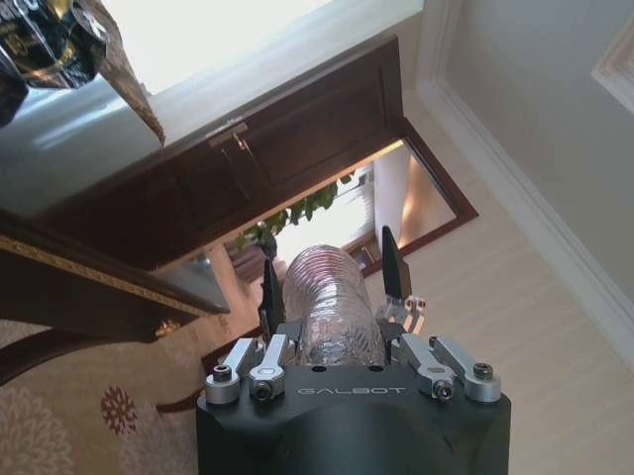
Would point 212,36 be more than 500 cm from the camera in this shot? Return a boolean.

false

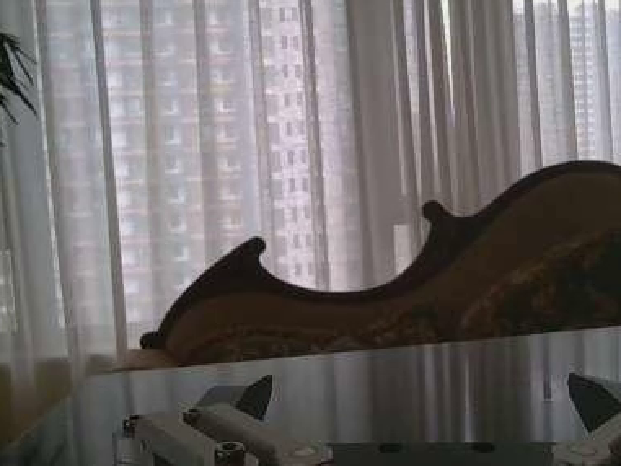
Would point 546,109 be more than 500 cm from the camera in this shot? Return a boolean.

false

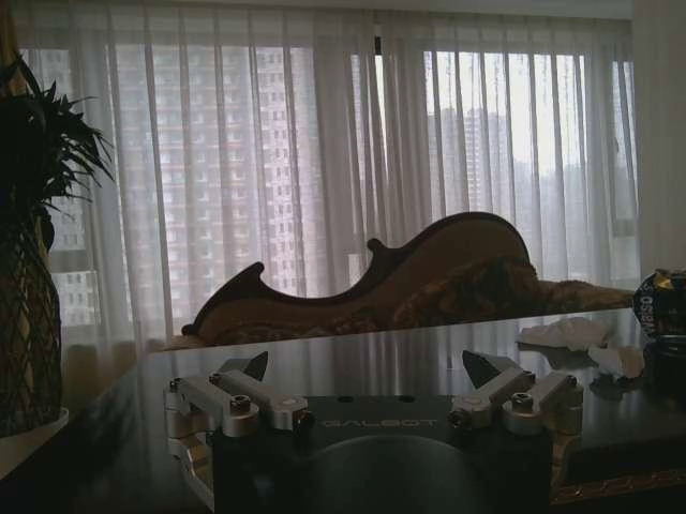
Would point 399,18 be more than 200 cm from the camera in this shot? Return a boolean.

true

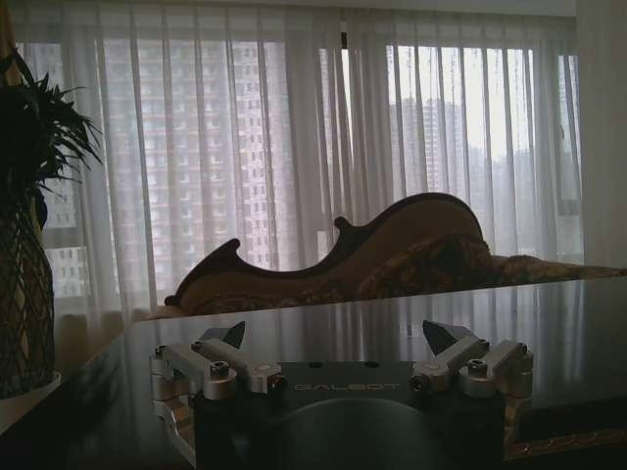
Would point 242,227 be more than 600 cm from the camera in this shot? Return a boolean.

false

